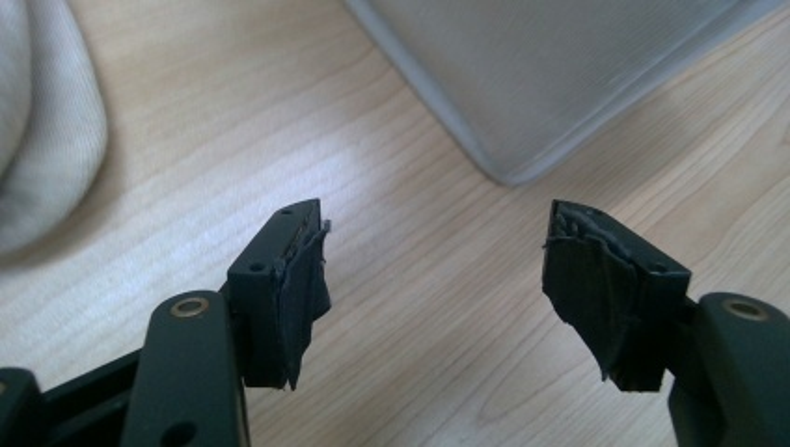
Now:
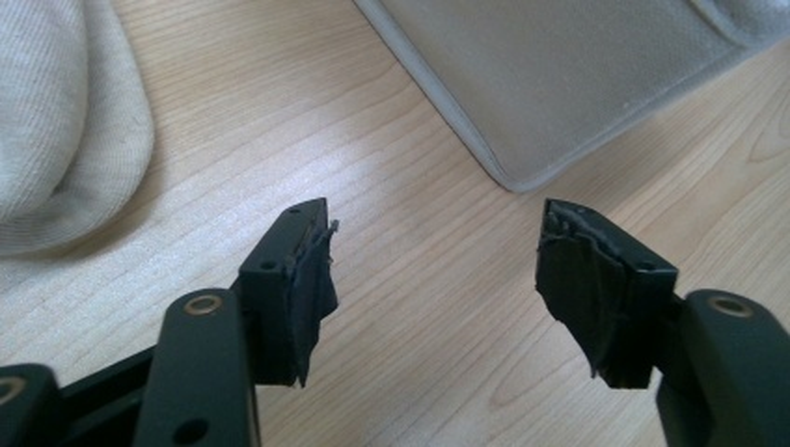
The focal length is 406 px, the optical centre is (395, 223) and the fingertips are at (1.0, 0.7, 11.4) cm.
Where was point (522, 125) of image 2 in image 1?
[504, 110]
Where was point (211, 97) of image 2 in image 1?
[173, 93]
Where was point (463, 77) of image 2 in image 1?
[440, 59]
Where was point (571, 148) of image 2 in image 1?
[559, 133]
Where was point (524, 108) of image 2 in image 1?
[504, 91]
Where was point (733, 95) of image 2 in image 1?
[765, 68]
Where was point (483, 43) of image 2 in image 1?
[454, 19]
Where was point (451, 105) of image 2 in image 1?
[434, 90]
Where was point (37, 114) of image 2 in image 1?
out of view
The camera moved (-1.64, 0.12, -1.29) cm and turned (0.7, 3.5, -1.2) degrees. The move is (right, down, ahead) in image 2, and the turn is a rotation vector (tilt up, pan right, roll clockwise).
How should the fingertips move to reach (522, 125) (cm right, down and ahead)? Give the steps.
Same point in image 1: (504, 110)
Lens distortion: small
With the camera's turn undone = (504, 110) rotated by (-0.7, -3.5, 1.2) degrees = (480, 119)
Shift in x = 480 - 522 = -42 px
Pixels from centre = 480 - 395 = 85 px
Depth = (focal length * move right - pixels from centre * move ahead) / shift = (406 * (-1.64) - 85 * (-1.29)) / (-42) = (-665.84 - (-109.65)) / (-42) = -556.19 / (-42) = 13.2 cm
Right of the camera = (x - centre x) * depth / focal length = (522 - 395) * 13.2 / 406 = 4.1 cm
Down from the camera = (y - centre y) * depth / focal length = (125 - 223) * 13.2 / 406 = -3.2 cm
Offset = (right, down, depth) - fingertips = (4.1, -3.2, 13.2) - (1.0, 0.7, 11.4) = (3.1, -3.9, 1.8) cm
Between the fingers? no
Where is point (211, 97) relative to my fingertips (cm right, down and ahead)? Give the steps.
Same point in image 1: (173, 93)
Lens distortion: small
With the camera's turn undone = (173, 93) rotated by (-0.7, -3.5, 1.2) degrees = (143, 89)
Shift in x = 143 - 211 = -68 px
Pixels from centre = 143 - 395 = -252 px
Depth = (focal length * move right - pixels from centre * move ahead) / shift = (406 * (-1.64) - (-252) * (-1.29)) / (-68) = (-665.84 - 325.08) / (-68) = -990.92 / (-68) = 14.6 cm
Right of the camera = (x - centre x) * depth / focal length = (211 - 395) * 14.6 / 406 = -6.6 cm
Down from the camera = (y - centre y) * depth / focal length = (97 - 223) * 14.6 / 406 = -4.5 cm
Offset = (right, down, depth) - fingertips = (-6.6, -4.5, 14.6) - (1.0, 0.7, 11.4) = (-7.6, -5.2, 3.2) cm
Between the fingers? no
